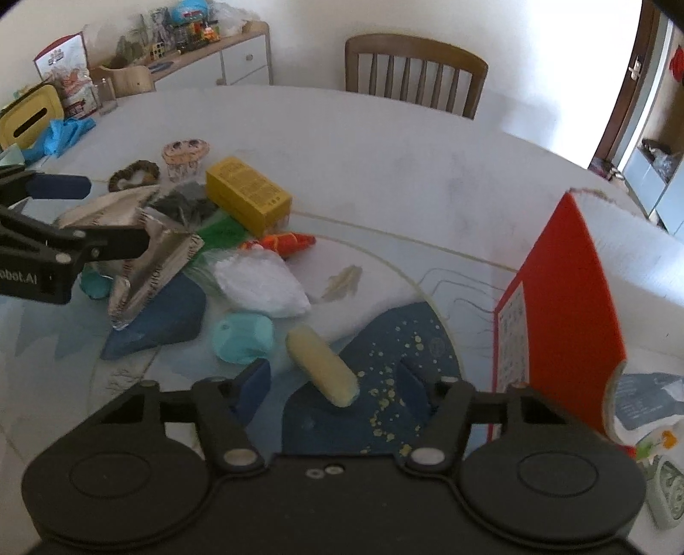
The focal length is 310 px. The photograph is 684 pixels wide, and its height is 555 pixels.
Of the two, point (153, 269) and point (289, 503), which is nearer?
point (289, 503)

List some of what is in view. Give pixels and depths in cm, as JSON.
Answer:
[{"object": "sideboard", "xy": [213, 55], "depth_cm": 67.5}, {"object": "orange-red packet", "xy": [287, 243], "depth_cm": 21.5}, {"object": "white bag", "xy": [260, 279], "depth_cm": 19.0}, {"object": "pale yellow cylindrical snack", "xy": [322, 369], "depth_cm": 15.9}, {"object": "tall red box", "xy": [559, 324], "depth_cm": 11.4}, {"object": "teal disc", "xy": [243, 337], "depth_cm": 17.0}]

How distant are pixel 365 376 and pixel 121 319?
17.0 cm

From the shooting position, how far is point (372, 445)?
6.16 inches

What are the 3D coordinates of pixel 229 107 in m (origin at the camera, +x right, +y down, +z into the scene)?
(-0.160, -0.281, 0.407)

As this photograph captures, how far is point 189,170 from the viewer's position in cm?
28.4

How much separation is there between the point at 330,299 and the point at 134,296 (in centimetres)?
13.7

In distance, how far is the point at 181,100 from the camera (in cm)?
45.4

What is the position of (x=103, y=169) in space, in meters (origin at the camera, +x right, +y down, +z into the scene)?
(-0.320, -0.169, 0.331)

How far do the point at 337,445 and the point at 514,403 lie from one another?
109 mm

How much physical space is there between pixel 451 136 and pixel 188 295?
352 millimetres

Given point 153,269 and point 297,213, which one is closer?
point 153,269

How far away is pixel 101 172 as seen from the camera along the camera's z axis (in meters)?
0.326

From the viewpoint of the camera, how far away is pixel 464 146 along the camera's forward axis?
0.340m

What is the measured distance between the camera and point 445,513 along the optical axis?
0.134 feet

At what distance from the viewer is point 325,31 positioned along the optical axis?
83.1 cm

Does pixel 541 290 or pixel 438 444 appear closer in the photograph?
pixel 438 444

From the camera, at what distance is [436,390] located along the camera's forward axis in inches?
3.74
